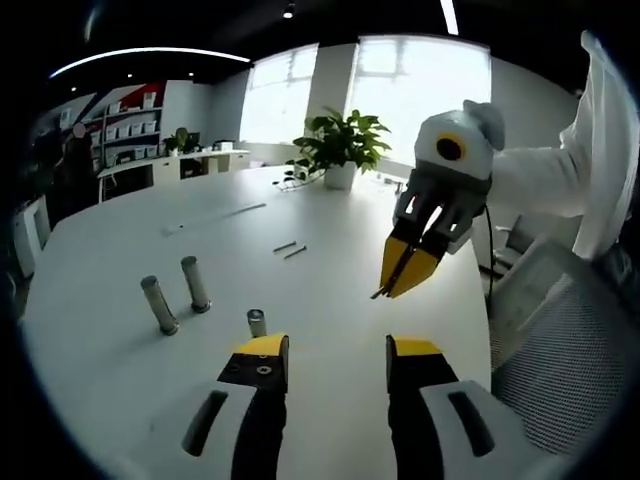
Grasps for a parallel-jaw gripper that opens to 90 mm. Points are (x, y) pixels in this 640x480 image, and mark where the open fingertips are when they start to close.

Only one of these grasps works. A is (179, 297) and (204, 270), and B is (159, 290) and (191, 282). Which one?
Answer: A

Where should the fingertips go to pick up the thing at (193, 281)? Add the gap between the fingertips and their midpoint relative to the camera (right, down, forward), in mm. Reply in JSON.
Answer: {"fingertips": [[178, 288], [211, 279]], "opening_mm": 42, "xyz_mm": [-152, 44, 195]}

